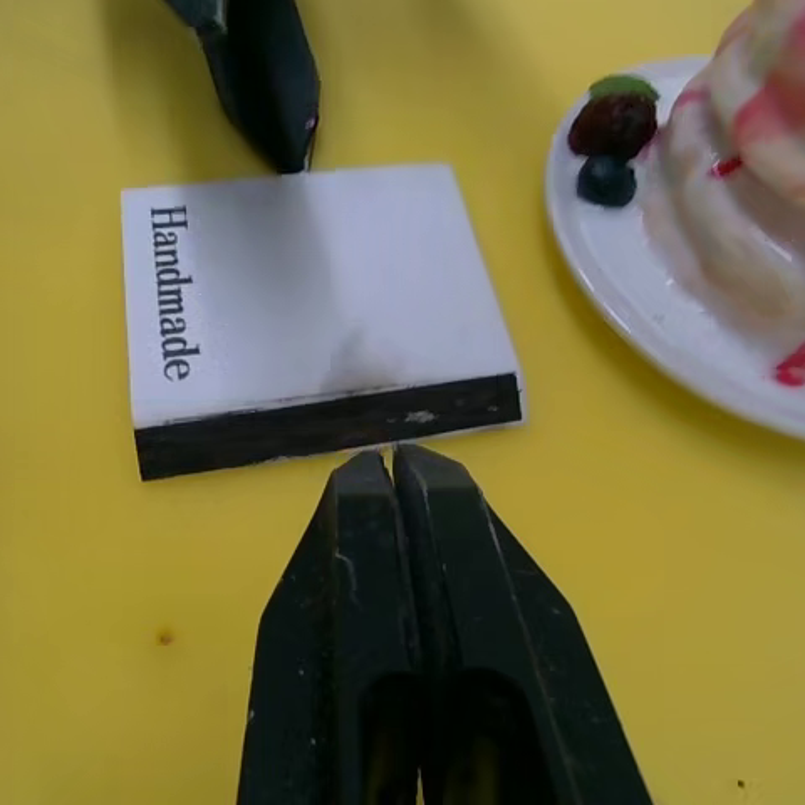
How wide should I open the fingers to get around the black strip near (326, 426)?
1.0 centimeters
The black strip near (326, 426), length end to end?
8.1 centimeters
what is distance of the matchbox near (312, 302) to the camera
14.7 centimeters
